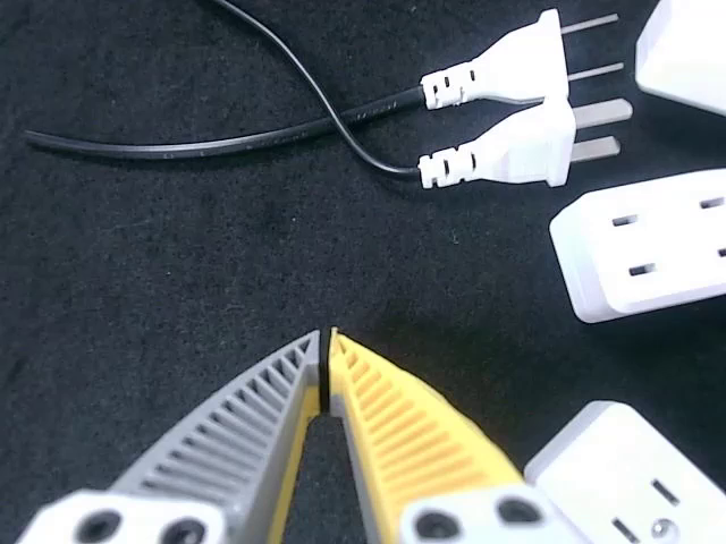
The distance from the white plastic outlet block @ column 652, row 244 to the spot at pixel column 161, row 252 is 5.1 inches.
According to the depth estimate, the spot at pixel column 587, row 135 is 5.8 inches from the camera.
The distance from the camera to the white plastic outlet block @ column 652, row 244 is 4.6 inches.
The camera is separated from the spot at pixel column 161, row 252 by 6.1 inches.
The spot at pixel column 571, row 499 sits 4.5 inches from the camera.
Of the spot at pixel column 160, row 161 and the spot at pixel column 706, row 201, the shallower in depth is the spot at pixel column 706, row 201.
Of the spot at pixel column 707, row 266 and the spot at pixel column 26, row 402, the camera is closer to the spot at pixel column 707, row 266.
